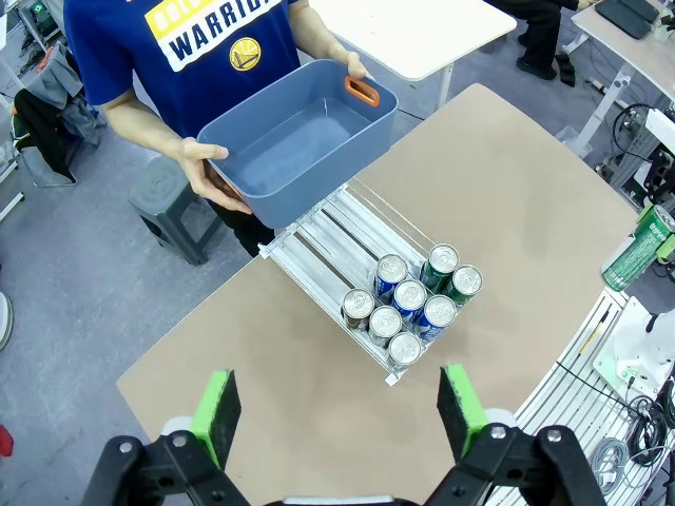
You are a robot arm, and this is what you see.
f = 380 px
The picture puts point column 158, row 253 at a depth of 1792 mm.
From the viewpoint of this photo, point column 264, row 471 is 623 mm away.
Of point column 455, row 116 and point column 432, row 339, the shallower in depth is point column 432, row 339.
